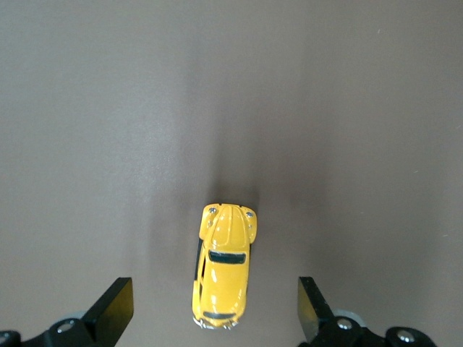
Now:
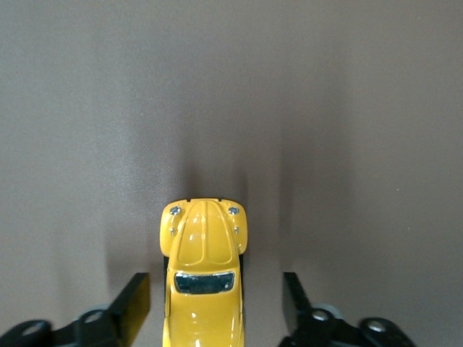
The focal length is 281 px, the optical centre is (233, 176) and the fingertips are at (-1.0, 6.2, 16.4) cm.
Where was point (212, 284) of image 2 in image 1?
[231, 259]
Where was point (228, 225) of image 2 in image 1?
[245, 223]
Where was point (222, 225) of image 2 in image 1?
[241, 222]
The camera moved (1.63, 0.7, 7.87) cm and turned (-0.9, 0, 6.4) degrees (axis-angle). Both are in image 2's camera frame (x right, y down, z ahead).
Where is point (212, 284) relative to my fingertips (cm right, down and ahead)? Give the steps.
In image 1: (231, 259)
Lens distortion: small
With the camera's turn undone = (231, 259) rotated by (0.9, 0, -6.4) degrees = (240, 254)
Disparity in y = 254 - 284 = -30 px
Pixels from centre = 254 - 176 = 78 px
Depth = (focal length * move down - pixels from centre * move ahead) / disparity = (281 * 0.7 - 78 * 7.87) / (-30) = (196.7 - 613.86) / (-30) = -417.16 / (-30) = 13.9 cm
Right of the camera = (x - centre x) * depth / focal length = (212 - 233) * 13.9 / 281 = -1.0 cm
Down from the camera = (y - centre y) * depth / focal length = (284 - 176) * 13.9 / 281 = 5.3 cm
From the fingertips = (right, down, depth) - fingertips = (-1.0, 5.3, 13.9) - (-1.0, 6.2, 16.4) = (0.0, -0.9, -2.5) cm
Between the fingers? maybe
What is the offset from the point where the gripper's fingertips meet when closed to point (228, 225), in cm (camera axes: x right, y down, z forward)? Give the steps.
In image 1: (245, 223)
Lens distortion: small
With the camera's turn undone = (245, 223) rotated by (0.9, 0, -6.4) degrees = (250, 217)
Disparity in x = 250 - 228 = 22 px
Pixels from centre = 250 - 233 = 17 px
Depth = (focal length * move right - pixels from centre * move ahead) / disparity = (281 * 1.63 - 17 * 7.87) / 22 = (458.03 - 133.79) / 22 = 324.24 / 22 = 14.7 cm
Right of the camera = (x - centre x) * depth / focal length = (228 - 233) * 14.7 / 281 = -0.3 cm
Down from the camera = (y - centre y) * depth / focal length = (225 - 176) * 14.7 / 281 = 2.6 cm
From the fingertips = (right, down, depth) - fingertips = (-0.3, 2.6, 14.7) - (-1.0, 6.2, 16.4) = (0.7, -3.6, -1.7) cm
Between the fingers? no
